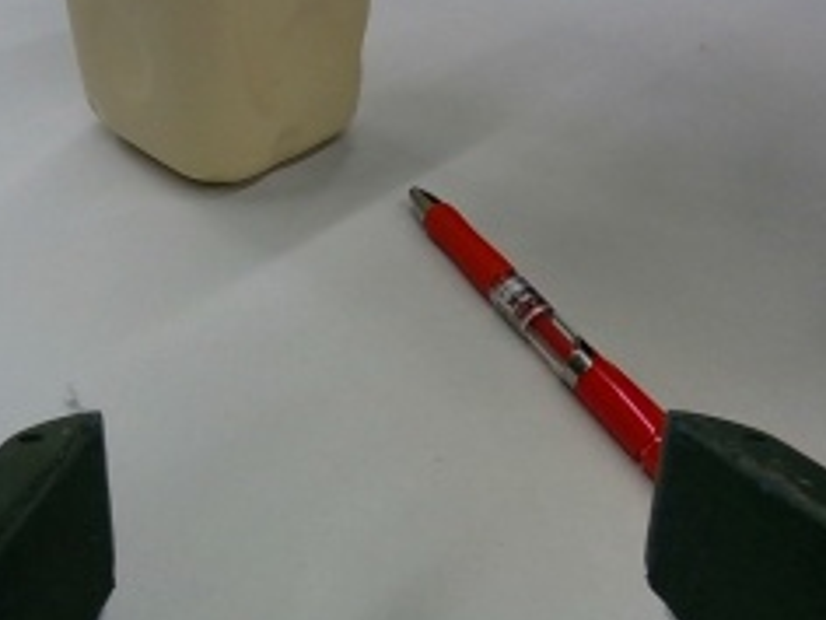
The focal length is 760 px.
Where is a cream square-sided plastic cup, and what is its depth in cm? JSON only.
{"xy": [222, 61], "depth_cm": 22.7}
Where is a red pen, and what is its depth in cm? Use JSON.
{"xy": [628, 411], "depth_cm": 19.7}
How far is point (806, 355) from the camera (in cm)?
23.2
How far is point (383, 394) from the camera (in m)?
0.212
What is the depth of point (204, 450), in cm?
19.6
